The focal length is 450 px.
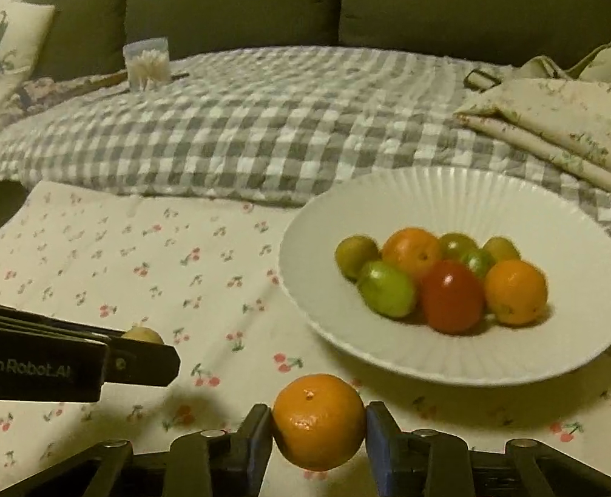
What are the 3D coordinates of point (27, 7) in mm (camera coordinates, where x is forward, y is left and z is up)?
(1034, 831, 752)

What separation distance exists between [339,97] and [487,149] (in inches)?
6.59

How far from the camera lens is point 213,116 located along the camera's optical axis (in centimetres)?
44.6

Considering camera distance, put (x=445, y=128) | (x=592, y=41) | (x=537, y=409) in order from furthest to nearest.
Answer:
1. (x=592, y=41)
2. (x=445, y=128)
3. (x=537, y=409)

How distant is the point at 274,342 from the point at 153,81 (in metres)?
0.533

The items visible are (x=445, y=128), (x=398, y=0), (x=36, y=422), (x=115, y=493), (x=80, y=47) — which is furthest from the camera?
(x=80, y=47)

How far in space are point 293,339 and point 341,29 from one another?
76.2 cm

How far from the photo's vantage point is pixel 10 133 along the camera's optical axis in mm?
664

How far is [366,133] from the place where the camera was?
1.272 ft

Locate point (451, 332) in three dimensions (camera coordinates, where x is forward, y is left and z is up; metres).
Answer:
(0.230, -0.078, -0.043)

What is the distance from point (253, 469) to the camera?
91 mm

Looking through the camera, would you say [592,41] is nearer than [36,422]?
No

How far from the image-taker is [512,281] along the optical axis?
220mm

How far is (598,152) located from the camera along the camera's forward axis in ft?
1.009

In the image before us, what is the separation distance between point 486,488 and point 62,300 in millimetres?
337

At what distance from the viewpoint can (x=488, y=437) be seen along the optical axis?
18.8 cm

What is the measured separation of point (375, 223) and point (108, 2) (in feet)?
3.673

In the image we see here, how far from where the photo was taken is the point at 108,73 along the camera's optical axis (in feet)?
3.476

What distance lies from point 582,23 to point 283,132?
0.580 m

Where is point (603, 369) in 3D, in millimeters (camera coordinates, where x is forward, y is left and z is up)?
(209, -169, -63)

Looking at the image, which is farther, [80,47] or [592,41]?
[80,47]

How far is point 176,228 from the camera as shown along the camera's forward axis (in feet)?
1.292

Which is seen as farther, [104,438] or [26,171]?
[26,171]
